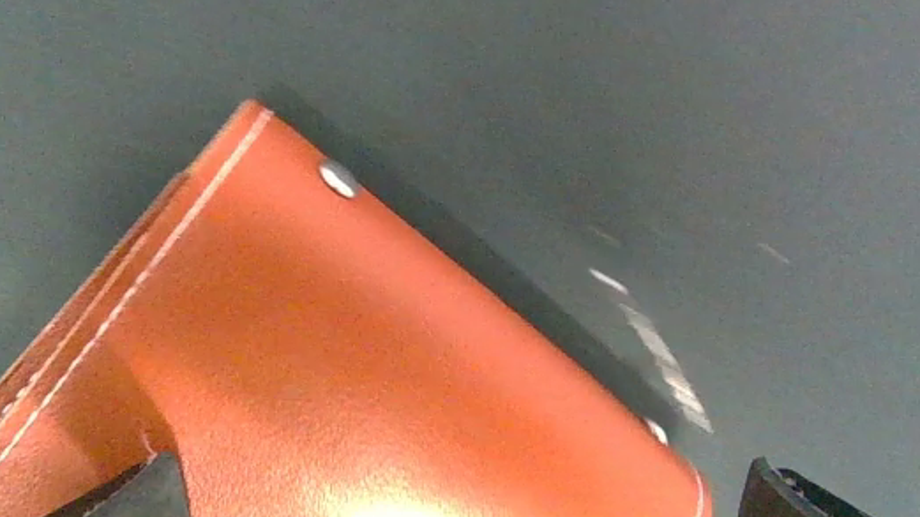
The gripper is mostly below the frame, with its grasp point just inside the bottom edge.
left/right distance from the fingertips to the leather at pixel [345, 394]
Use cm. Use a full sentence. The left-right offset of the leather at pixel [345, 394] with respect to the end effector is 1.7 centimetres to the left.
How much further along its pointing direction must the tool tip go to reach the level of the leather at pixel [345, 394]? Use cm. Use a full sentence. Counting only the direction the gripper points, the leather at pixel [345, 394] is ahead of the jaw tips by 0.8 centimetres.
